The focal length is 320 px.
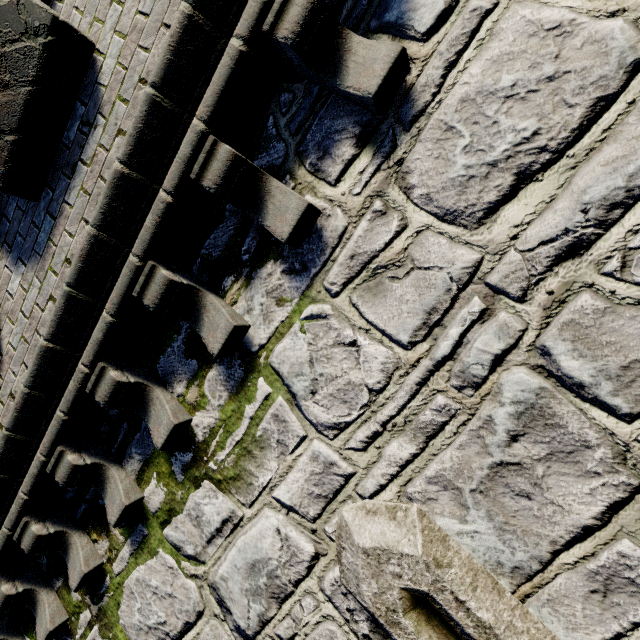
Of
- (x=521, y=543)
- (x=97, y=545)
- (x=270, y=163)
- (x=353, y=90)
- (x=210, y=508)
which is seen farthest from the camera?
(x=97, y=545)

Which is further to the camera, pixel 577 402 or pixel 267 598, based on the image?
pixel 267 598

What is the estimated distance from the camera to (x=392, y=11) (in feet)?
6.61

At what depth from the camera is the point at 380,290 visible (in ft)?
6.80

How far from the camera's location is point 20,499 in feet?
10.1

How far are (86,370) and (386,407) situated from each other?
246 cm

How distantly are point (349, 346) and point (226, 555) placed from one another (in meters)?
2.04

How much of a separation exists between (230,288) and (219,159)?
920 millimetres

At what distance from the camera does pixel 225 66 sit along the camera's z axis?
204cm

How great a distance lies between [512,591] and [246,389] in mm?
2052

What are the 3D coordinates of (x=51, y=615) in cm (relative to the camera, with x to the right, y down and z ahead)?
(-287, 316, 342)

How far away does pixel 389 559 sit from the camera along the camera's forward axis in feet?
6.38

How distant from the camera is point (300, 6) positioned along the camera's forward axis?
74.4 inches

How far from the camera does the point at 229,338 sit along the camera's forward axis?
92.6 inches

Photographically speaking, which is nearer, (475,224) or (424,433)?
(475,224)

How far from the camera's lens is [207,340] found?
2.46 metres

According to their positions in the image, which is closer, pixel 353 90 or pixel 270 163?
pixel 353 90

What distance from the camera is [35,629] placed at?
375 cm

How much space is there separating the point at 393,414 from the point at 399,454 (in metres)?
0.25

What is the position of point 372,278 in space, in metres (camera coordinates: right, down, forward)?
(0.34, -0.27, 2.09)

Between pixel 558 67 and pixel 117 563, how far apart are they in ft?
16.9

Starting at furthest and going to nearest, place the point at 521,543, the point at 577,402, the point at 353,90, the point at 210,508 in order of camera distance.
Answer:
the point at 210,508
the point at 353,90
the point at 521,543
the point at 577,402

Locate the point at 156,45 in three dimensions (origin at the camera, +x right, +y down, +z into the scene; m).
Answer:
(-1.12, -1.87, 2.19)
